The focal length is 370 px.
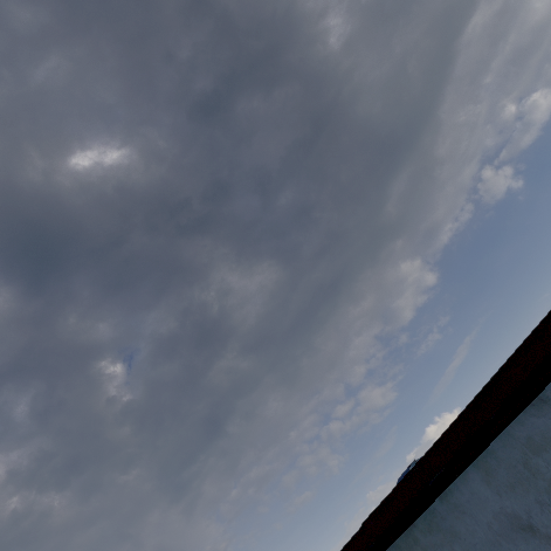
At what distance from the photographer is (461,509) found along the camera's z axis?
3.08 meters

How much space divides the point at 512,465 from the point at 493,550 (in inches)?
27.6

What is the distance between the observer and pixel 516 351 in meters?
2.78

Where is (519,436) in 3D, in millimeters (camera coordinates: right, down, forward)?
(1731, 1173, 2813)

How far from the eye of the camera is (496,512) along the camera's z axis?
2.90 meters

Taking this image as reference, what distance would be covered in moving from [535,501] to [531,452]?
338 mm

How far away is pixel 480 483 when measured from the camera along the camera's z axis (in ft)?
9.80

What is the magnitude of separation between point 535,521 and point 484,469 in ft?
1.30

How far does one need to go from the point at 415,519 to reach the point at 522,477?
1.02 metres

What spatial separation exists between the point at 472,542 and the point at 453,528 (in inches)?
5.7

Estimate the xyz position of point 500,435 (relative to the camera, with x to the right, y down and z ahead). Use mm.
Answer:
(1647, 1208, 2905)

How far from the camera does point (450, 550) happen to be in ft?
10.3

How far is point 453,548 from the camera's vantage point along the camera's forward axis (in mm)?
3111

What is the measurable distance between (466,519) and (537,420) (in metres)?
1.03

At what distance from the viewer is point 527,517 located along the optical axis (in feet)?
9.07

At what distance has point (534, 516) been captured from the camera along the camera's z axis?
2735mm

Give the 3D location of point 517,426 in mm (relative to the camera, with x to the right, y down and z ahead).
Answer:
(1722, 1102, 2826)

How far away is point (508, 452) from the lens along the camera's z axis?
2862mm
